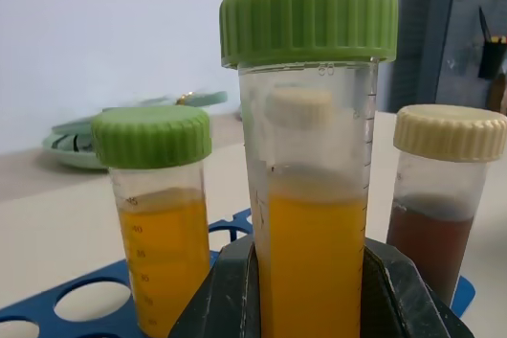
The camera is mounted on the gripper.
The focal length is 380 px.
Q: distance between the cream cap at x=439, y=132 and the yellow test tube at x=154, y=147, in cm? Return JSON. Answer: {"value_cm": 8.3}
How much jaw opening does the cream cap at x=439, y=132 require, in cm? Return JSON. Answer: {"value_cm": 3.2}
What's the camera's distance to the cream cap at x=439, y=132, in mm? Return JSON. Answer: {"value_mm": 112}
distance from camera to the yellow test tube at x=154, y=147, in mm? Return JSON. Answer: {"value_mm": 102}
